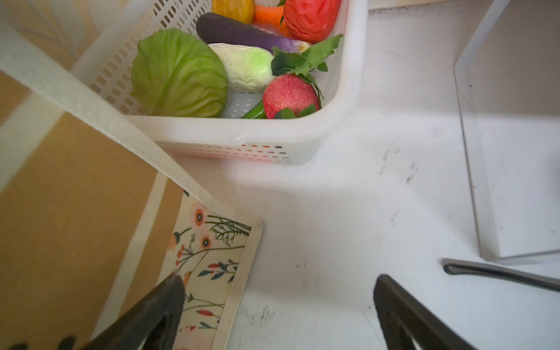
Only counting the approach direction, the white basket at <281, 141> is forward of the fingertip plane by 1.9 in.
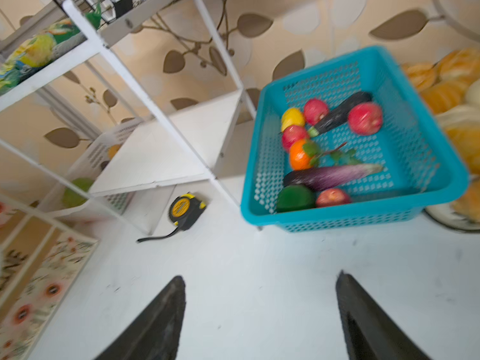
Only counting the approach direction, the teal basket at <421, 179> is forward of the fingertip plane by 7.3 in.
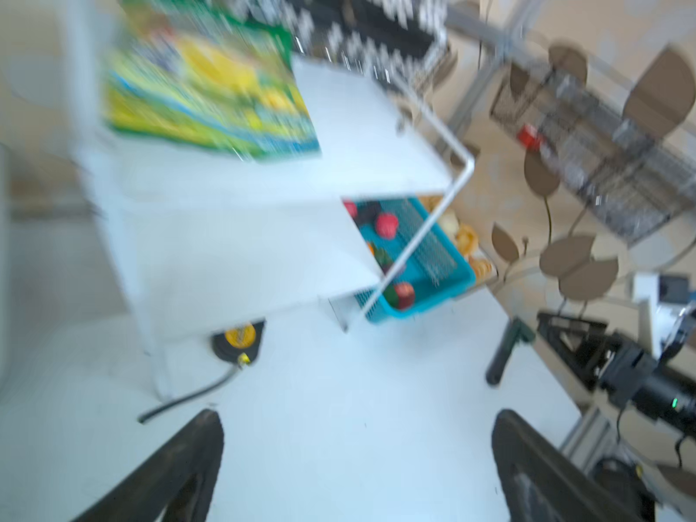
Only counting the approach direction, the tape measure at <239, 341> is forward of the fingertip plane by 10.7 in.
